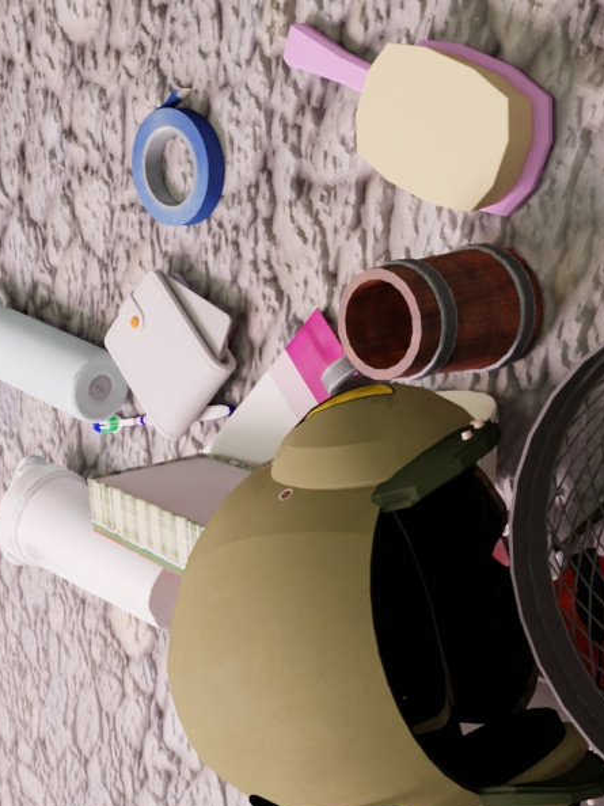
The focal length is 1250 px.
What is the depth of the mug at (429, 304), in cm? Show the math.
Opposite edges: (339, 333), (542, 297)
Physical size parallel to the image plane ≈ 12.9 cm
Size in pixels = √((542 − 339)² + (333 − 297)²) = 206 px
Distance = focal length × physical size ÷ size in pixels = 1250 × 12.9 ÷ 206 = 78.3 cm
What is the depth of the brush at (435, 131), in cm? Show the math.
Opposite edges: (283, 52), (547, 162)
Physical size parallel to the image plane ≈ 18.4 cm
Size in pixels = √((547 − 283)² + (162 − 52)²) = 286 px
Distance = focal length × physical size ÷ size in pixels = 1250 × 18.4 ÷ 286 = 80.4 cm
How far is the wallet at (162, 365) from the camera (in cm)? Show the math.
Opposite edges: (228, 313), (149, 425)
Physical size parallel to the image plane ≈ 11.0 cm
Size in pixels = √((228 − 149)² + (425 − 313)²) = 137 px
Distance = focal length × physical size ÷ size in pixels = 1250 × 11.0 ÷ 137 = 100.4 cm
